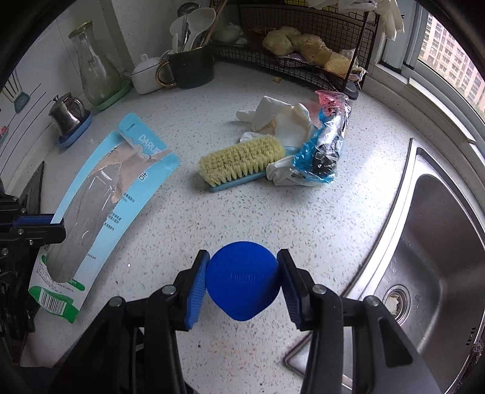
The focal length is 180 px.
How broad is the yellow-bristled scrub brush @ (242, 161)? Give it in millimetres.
roughly 43 mm
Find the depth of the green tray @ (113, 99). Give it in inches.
Depth: 12.7 in.
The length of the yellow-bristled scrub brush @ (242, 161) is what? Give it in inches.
I'd guess 3.7 in.
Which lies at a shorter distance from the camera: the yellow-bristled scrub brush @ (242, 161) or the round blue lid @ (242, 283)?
The nearer one is the round blue lid.
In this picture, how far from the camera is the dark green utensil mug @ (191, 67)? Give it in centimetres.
Roughly 26.7 cm.
